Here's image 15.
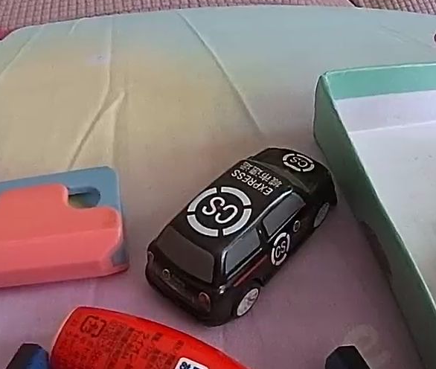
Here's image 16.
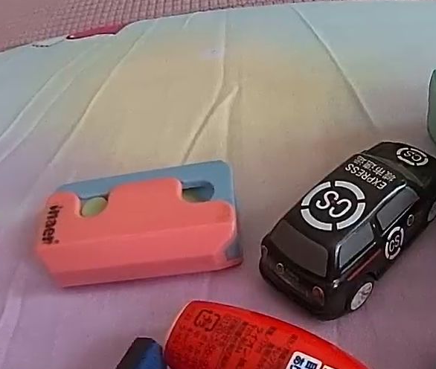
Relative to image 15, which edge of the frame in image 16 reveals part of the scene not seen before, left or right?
left

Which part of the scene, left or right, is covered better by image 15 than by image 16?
right

